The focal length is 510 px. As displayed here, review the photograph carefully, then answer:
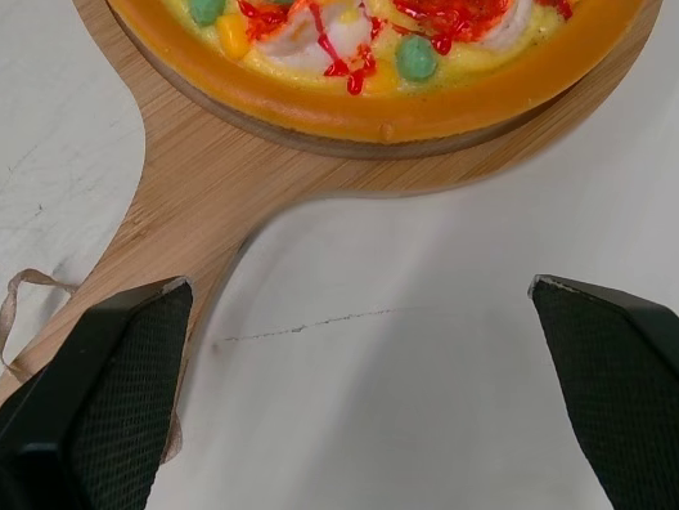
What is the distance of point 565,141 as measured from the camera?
0.155 meters

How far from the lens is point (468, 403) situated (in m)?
0.142

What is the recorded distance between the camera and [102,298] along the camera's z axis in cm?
13.0

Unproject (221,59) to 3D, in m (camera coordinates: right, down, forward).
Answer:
(-0.030, -0.050, 0.127)

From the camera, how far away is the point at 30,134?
14.5 cm

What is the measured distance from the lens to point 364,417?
140 mm

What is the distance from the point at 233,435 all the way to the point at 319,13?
0.110m

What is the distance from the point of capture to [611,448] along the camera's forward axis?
8.0 centimetres

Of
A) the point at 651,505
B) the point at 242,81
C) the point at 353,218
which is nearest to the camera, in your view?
the point at 651,505

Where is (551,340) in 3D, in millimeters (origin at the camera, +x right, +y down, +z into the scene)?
(42, 17, 101)

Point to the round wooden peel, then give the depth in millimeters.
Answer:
[211, 191], 136 millimeters

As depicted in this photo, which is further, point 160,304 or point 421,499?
point 421,499

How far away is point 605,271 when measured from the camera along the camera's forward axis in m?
0.151

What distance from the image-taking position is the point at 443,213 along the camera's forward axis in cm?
15.0

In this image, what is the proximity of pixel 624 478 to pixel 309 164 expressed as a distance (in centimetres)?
10.0

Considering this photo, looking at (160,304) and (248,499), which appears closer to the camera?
(160,304)

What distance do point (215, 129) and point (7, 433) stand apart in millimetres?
100

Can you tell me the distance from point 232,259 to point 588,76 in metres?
0.117
